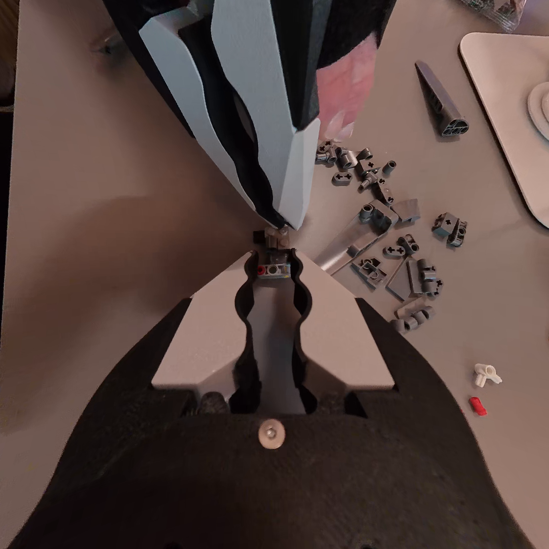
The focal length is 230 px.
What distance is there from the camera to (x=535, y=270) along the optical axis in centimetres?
18.7

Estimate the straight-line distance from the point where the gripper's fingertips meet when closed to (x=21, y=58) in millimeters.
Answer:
229

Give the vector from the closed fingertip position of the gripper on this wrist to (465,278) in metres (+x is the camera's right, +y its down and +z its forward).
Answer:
(0.145, 0.018, 0.024)

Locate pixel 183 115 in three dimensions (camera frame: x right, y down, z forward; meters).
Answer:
(-0.042, -0.074, 0.108)

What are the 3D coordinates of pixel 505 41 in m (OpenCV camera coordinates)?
(0.248, -0.249, 0.247)

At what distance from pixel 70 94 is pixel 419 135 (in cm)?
27.7

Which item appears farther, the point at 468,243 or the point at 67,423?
the point at 468,243

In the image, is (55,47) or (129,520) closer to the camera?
(129,520)

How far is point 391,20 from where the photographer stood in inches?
9.20

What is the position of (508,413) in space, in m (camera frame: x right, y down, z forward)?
(0.159, 0.094, 0.156)

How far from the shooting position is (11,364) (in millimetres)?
123

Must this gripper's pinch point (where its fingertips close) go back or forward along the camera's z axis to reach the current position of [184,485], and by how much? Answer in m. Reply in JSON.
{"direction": "back", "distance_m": 0.110}

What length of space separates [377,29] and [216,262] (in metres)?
0.13

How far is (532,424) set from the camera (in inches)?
6.17

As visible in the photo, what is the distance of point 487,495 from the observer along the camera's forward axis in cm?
4.4

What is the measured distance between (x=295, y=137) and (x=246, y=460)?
0.10 m

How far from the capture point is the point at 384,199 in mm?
174

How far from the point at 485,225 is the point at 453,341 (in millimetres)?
104

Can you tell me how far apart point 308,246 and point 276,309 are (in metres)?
0.05

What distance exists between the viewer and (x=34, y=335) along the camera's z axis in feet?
0.42

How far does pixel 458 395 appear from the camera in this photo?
0.506 ft

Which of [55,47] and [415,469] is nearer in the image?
[415,469]

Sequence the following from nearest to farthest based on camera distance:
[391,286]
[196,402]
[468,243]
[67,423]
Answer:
1. [196,402]
2. [67,423]
3. [391,286]
4. [468,243]

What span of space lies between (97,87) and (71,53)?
0.117 feet

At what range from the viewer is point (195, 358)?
69 millimetres

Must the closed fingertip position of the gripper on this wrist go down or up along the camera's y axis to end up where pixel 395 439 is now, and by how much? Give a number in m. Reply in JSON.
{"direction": "down", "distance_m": 0.050}

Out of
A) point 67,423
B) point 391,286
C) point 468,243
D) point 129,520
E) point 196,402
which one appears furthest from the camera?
point 468,243
